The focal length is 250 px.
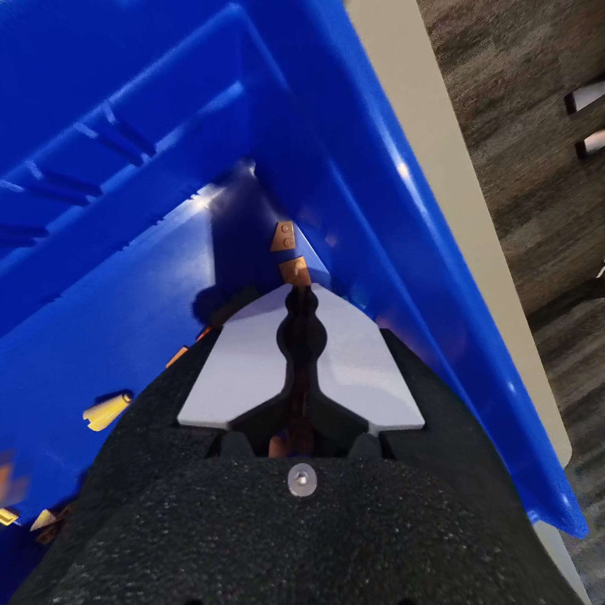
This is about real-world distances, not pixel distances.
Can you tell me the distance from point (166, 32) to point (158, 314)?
0.126 meters

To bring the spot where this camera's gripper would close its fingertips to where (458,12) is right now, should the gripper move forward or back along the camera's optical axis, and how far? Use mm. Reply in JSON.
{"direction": "forward", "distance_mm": 716}

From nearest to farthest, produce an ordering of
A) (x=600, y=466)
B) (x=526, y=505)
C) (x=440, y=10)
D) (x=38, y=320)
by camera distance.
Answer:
1. (x=526, y=505)
2. (x=38, y=320)
3. (x=440, y=10)
4. (x=600, y=466)

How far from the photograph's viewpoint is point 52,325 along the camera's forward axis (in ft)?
0.461

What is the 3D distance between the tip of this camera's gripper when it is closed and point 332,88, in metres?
0.098

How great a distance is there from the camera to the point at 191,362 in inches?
3.15

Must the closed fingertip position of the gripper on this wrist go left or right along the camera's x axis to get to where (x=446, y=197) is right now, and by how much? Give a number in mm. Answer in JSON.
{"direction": "right", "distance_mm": 93}

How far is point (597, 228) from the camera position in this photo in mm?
1174

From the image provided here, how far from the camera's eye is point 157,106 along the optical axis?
0.235 ft

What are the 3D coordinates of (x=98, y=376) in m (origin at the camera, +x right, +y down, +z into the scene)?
(-0.121, 0.044, 0.151)

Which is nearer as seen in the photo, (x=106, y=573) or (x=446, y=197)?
(x=106, y=573)

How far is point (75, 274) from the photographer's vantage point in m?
0.129

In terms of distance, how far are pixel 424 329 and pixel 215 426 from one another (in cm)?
7.8

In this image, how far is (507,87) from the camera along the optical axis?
0.951 meters

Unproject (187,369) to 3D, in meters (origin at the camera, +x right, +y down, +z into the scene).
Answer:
(-0.035, 0.020, 0.077)

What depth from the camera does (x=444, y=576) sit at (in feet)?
0.129

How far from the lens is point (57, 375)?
0.147 meters

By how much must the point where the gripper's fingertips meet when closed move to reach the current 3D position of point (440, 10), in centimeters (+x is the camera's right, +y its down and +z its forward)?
(46.2, -96.9, 70.5)

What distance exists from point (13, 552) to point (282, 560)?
24.1 centimetres

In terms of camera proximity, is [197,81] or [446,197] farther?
[446,197]

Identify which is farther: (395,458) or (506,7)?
(506,7)

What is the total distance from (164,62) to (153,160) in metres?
0.036

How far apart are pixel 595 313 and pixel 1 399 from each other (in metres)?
2.018

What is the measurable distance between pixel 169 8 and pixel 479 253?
19.7 centimetres

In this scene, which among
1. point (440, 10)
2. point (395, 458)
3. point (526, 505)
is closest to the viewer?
point (395, 458)

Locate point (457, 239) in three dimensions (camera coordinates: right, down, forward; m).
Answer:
(0.105, -0.043, 0.171)

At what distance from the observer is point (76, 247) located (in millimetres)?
107
